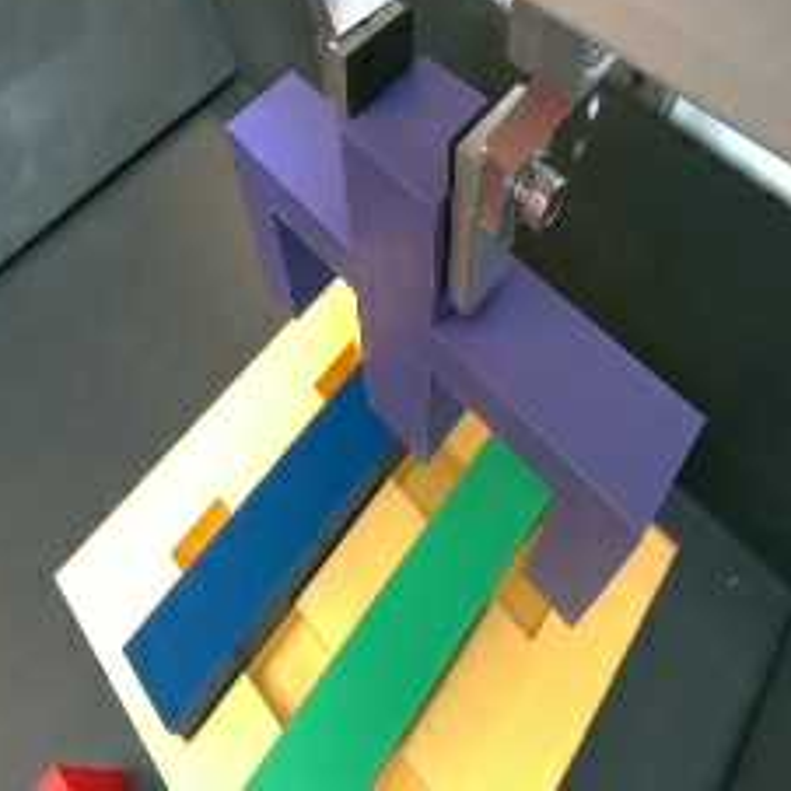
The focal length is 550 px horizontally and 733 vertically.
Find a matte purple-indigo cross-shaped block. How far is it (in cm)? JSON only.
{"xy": [362, 201], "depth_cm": 14.6}
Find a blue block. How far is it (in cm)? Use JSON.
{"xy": [229, 603], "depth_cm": 25.0}
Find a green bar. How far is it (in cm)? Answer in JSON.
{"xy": [348, 726], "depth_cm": 22.9}
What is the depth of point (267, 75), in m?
0.48
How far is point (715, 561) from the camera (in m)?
0.33
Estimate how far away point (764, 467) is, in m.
0.31
